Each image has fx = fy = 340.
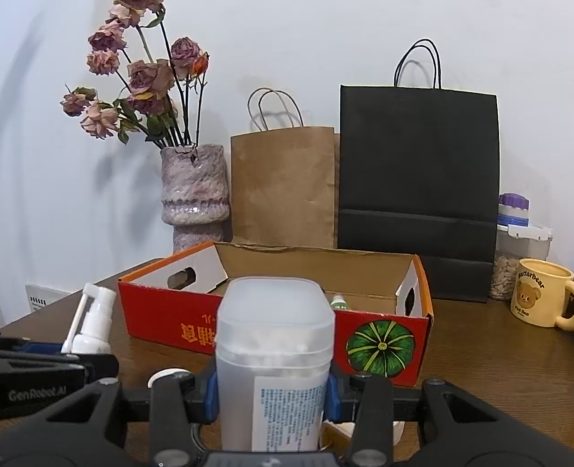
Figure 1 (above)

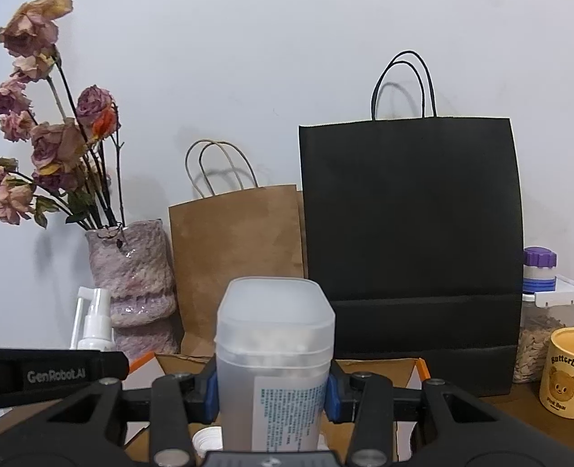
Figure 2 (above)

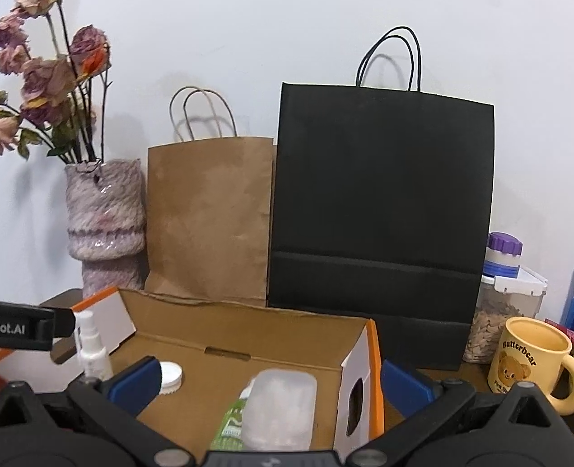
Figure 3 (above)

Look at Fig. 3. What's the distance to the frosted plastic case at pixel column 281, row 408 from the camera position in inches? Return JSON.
{"value_in": 7.3}

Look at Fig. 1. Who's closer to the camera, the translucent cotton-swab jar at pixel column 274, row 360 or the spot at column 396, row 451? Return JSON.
{"value": "translucent cotton-swab jar at pixel column 274, row 360"}

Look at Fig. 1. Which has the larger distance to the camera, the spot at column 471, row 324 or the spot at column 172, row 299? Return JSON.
{"value": "spot at column 471, row 324"}

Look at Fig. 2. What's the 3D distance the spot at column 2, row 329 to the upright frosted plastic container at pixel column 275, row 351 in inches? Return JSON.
{"value_in": 43.8}

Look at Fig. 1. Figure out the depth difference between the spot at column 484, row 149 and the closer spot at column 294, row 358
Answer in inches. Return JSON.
{"value_in": 13.5}

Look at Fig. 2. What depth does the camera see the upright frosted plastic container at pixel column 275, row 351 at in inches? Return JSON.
{"value_in": 3.7}

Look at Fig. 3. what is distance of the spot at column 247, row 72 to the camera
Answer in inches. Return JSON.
{"value_in": 18.8}

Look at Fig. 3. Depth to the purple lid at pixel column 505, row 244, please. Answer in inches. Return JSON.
{"value_in": 13.7}

